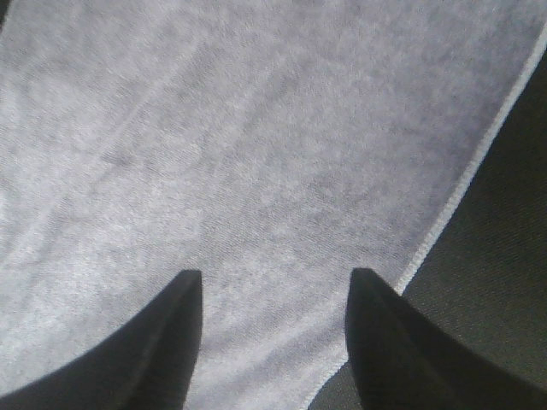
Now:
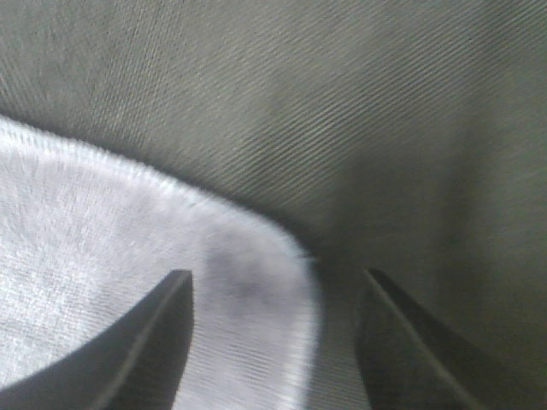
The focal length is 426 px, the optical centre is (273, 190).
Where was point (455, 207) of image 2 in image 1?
out of view
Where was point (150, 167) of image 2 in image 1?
out of view
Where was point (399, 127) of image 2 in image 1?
out of view
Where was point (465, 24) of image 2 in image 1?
out of view
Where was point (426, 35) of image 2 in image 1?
out of view
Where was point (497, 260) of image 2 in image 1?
out of view
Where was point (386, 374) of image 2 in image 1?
on the gripper
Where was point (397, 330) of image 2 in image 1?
on the gripper
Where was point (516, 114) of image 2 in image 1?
out of view
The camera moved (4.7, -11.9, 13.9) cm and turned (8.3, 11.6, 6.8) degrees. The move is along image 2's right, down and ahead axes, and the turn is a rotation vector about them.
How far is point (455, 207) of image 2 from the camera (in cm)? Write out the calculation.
Match in image 1: out of view, so can't triangulate
Depth ≈ 14.7 cm
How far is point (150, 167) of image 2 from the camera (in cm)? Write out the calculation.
Match in image 1: out of view, so can't triangulate
Depth ≈ 14.0 cm
